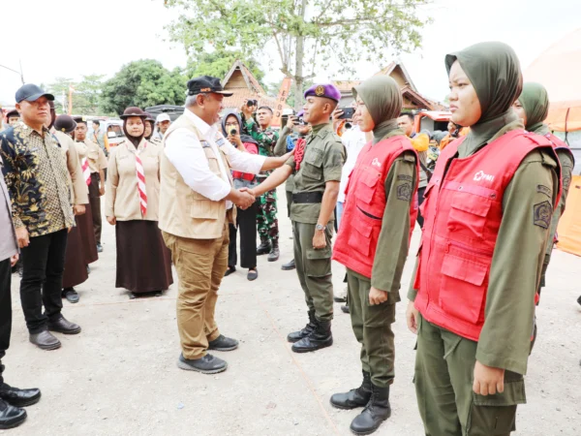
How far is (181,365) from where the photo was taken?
314 centimetres

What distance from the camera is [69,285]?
14.6ft

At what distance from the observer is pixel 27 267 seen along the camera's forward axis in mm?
3348

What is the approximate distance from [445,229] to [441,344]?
18.5 inches

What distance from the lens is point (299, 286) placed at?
4852 mm

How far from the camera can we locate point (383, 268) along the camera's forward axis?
2191 millimetres

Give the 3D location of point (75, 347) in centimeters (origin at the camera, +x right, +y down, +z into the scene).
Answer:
(-181, 108, 347)

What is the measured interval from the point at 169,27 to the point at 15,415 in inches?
519

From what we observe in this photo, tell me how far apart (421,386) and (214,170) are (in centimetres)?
197

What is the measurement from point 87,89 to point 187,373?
6380cm

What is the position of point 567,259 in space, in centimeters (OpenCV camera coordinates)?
(409, 61, 611)

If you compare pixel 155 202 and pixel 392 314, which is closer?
pixel 392 314

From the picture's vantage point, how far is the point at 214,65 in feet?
98.9

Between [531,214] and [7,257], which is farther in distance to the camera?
[7,257]

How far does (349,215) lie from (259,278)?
9.28ft

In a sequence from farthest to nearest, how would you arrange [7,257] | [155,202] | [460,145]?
[155,202]
[7,257]
[460,145]

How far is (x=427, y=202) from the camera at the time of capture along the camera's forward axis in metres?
1.74

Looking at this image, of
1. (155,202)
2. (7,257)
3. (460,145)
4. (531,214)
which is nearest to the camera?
(531,214)

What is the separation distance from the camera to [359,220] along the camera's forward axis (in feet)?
8.06

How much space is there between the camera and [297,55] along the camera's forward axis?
13.4m

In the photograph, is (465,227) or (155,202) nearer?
(465,227)

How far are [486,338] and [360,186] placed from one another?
1255 millimetres

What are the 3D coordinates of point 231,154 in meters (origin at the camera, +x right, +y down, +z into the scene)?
(-0.51, -0.55, 3.60)
